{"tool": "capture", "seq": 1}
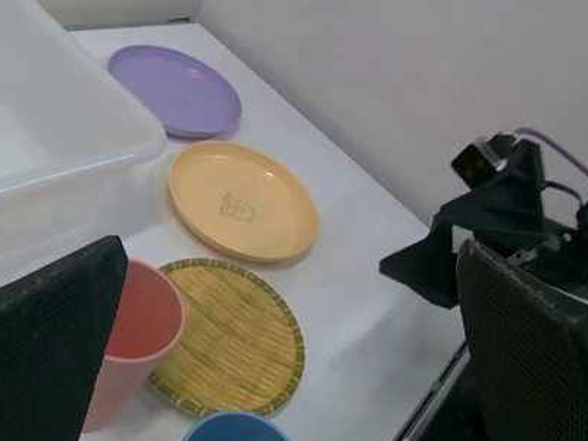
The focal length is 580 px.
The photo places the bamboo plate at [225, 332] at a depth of 581 millimeters.
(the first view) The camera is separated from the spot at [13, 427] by 97 millimeters.
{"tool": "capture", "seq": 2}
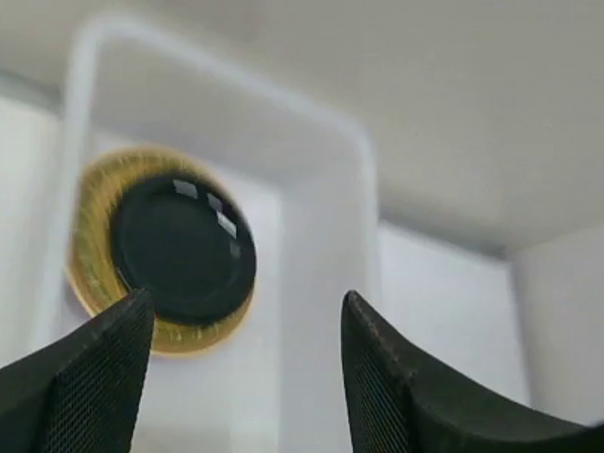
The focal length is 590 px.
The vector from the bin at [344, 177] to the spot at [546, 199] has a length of 311 millimeters.
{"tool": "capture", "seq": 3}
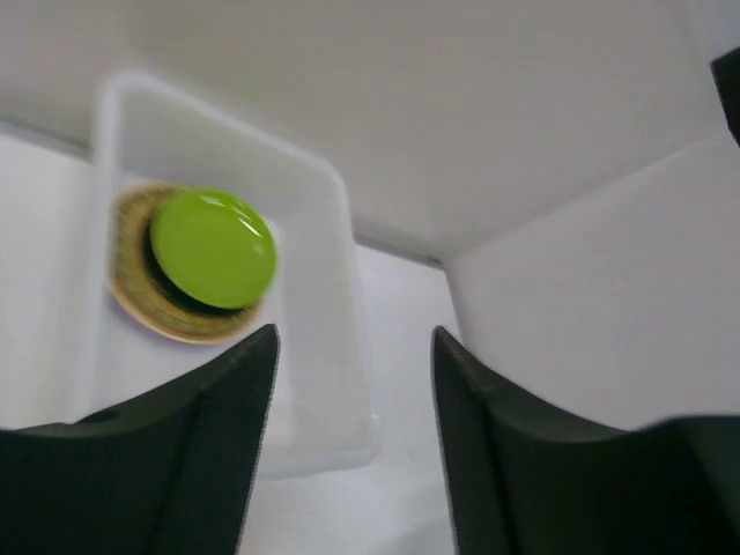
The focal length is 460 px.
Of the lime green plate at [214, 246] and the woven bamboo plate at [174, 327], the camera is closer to the woven bamboo plate.
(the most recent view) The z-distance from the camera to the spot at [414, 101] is 552 millimeters.
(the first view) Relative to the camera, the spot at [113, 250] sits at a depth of 141 millimeters.
